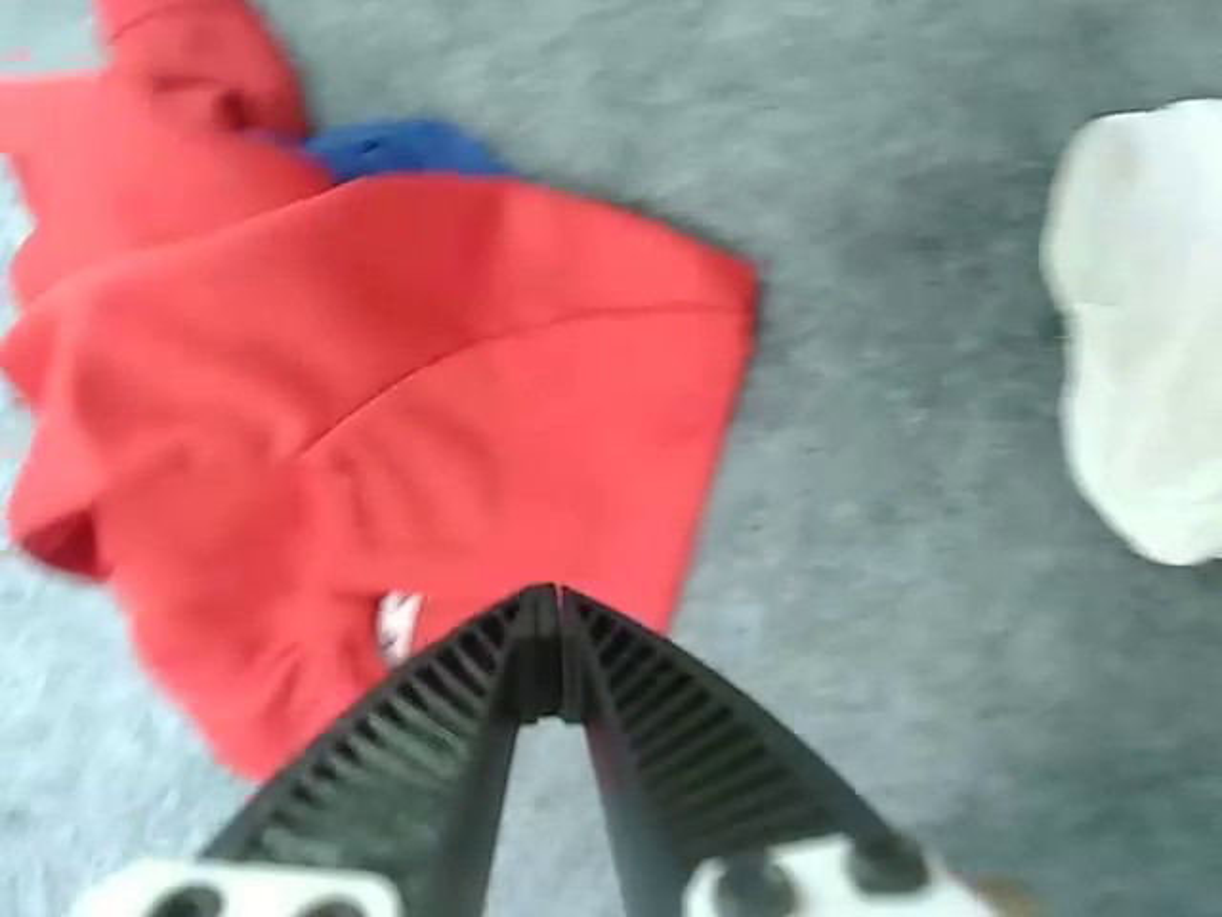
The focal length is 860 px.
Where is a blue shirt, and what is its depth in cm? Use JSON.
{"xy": [400, 149], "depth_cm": 25.7}
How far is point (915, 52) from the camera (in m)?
0.24
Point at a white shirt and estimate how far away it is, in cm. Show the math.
Pixel: (1148, 363)
Opposite edges: (1130, 113), (1130, 547)
Size in pixels = 547 - 113 = 434 px
Physical size: about 11.4 cm
Depth = focal length * physical size / size in pixels = 860 * 11.4 / 434 = 22.6 cm
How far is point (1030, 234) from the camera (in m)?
0.23
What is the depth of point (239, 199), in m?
0.20
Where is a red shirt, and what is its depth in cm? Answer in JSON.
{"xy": [382, 400], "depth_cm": 21.7}
